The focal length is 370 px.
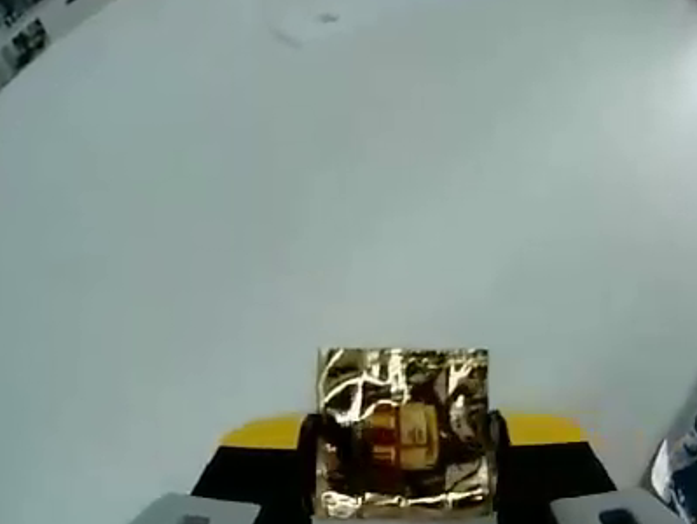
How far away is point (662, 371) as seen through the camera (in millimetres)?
111

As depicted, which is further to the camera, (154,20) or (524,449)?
(154,20)

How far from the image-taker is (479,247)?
0.150 meters

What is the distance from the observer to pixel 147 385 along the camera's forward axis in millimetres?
139

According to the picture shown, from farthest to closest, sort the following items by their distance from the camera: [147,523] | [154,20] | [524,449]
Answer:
1. [154,20]
2. [524,449]
3. [147,523]

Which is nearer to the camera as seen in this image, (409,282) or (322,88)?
(409,282)

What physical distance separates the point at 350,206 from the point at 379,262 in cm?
3.2

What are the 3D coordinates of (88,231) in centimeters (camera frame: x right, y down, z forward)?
(-16.1, -1.8, 18.5)

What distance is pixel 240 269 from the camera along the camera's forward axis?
6.25 inches

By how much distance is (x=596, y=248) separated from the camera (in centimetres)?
14.2

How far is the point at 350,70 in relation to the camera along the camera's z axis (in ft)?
0.715

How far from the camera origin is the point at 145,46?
0.981 feet

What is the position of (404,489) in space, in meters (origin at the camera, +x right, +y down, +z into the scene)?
(0.017, 0.078, 0.108)

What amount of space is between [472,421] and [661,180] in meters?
0.176

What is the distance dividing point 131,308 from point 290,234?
88 mm

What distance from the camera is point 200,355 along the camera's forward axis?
143 mm

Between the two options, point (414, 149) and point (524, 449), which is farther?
point (414, 149)

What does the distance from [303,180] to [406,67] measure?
11.0 cm

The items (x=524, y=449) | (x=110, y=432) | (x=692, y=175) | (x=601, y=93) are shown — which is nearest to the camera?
(x=524, y=449)

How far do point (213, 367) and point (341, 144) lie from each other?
124 millimetres

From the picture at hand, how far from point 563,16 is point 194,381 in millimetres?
399

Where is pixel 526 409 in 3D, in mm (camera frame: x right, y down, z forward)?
(64, 55, 117)

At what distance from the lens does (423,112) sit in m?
0.192
